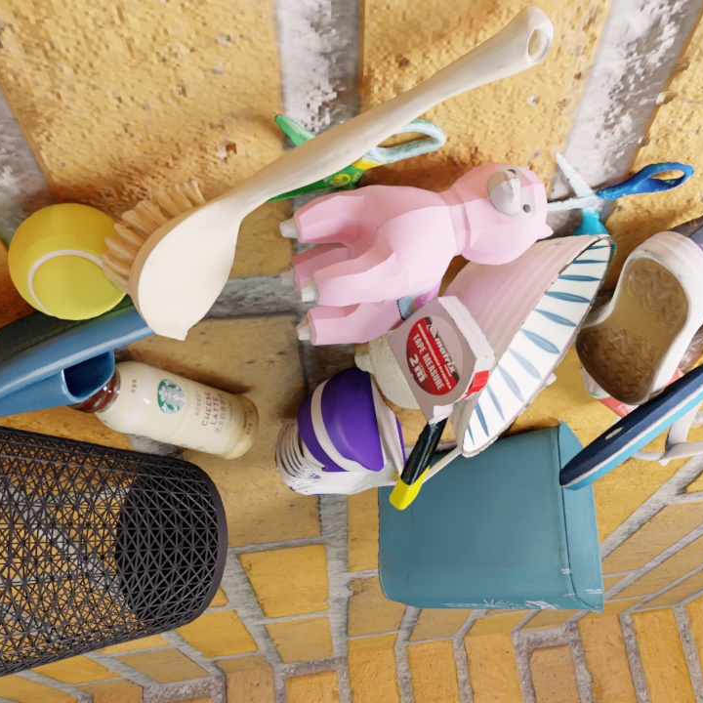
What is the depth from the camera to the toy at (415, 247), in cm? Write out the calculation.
Opposite edges: (286, 276), (550, 226)
Actual span across the view ≈ 16.1 cm
Apparent span = sqrt((550 - 286)^2 + (276 - 226)^2) = 269 px
Focal length ≈ 900 px
Distance = focal length * actual span / apparent span = 900 * 16.1 / 269 = 53.9 cm
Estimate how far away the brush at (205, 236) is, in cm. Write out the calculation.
Opposite edges: (138, 313), (534, 6)
Actual span across the view ≈ 25.6 cm
Apparent span = sqrt((534 - 138)^2 + (313 - 6)^2) = 501 px
Distance = focal length * actual span / apparent span = 900 * 25.6 / 501 = 46.0 cm
